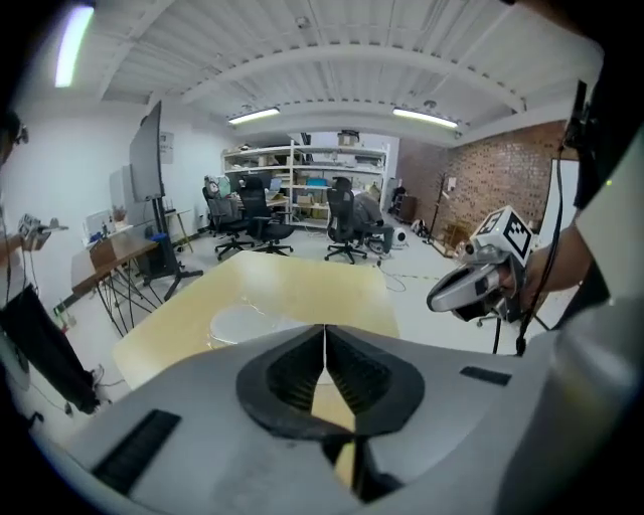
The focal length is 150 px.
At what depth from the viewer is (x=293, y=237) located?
2974 millimetres

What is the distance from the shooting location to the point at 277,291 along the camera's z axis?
1.366ft

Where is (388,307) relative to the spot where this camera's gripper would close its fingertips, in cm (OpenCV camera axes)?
(16.7, 9.5, 26.2)

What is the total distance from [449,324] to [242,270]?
1.710 m

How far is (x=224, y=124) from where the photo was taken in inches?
108.02

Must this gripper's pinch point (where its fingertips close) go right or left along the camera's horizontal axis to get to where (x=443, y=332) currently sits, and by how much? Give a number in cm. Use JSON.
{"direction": "right", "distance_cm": 104.7}

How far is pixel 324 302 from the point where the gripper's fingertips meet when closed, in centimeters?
28.8

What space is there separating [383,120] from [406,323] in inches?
152.37

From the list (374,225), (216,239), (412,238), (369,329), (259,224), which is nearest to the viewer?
(369,329)

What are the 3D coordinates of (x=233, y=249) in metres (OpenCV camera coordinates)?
(-1.452, -0.025, 2.268)

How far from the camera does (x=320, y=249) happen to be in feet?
8.277

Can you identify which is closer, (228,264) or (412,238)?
(228,264)

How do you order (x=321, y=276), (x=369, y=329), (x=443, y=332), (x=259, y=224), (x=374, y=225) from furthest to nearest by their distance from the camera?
(x=374, y=225)
(x=259, y=224)
(x=443, y=332)
(x=321, y=276)
(x=369, y=329)

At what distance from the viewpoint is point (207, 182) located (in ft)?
5.616

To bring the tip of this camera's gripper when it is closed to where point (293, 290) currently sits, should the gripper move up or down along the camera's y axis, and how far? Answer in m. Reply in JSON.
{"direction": "down", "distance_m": 0.059}

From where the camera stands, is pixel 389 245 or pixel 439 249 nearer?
pixel 389 245

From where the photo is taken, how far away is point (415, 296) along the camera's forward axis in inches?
59.46

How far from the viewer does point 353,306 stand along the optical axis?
14.82 inches

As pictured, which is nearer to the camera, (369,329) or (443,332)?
(369,329)

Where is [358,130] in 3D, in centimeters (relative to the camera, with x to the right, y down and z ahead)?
(82.6, -282.3, 293.0)

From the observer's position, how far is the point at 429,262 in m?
2.332

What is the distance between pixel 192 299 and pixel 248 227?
165.7 centimetres

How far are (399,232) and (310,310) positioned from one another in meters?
2.794

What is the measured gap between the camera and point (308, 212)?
13.061 feet

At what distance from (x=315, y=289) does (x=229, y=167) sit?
4.325 metres

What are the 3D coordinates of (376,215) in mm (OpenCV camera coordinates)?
(728, -486, 1968)

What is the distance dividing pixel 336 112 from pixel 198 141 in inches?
118.12
